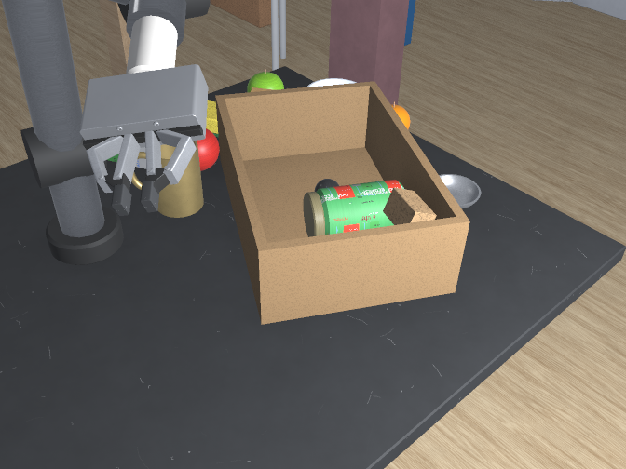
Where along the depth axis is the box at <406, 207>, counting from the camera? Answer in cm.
86.4 centimeters
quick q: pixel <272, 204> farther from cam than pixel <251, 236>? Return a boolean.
True
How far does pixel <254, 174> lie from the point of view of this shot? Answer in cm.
109.0 centimeters
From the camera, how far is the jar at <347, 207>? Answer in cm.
91.0 centimeters
